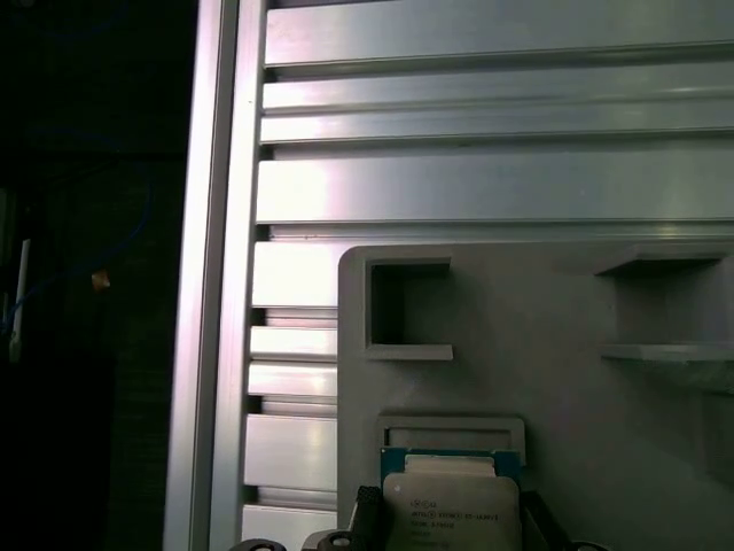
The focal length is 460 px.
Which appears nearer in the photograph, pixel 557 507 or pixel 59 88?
pixel 557 507

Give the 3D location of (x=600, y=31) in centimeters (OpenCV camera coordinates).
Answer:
(10.3, -11.1, 19.8)

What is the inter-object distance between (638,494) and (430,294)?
11.8 centimetres

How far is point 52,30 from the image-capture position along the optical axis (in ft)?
4.136

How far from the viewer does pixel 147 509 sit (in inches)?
44.54

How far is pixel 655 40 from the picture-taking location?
0.198 meters

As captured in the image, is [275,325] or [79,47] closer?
[275,325]

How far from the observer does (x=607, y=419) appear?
0.610ft

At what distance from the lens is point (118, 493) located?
1133 mm

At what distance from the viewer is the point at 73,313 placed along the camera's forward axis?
46.08 inches

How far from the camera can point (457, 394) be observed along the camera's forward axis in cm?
18.7

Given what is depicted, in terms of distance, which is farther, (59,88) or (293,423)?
(59,88)

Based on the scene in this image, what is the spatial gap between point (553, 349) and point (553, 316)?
1.4cm

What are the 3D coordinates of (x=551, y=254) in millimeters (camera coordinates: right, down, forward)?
(77, -12, 190)

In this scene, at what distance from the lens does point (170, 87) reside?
3.973ft

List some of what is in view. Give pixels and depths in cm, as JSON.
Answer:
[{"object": "cpu", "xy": [451, 505], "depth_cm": 13.7}, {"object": "raised square nest", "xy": [453, 434], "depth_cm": 17.8}]

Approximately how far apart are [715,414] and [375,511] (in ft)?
0.485

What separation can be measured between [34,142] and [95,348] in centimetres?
59.3
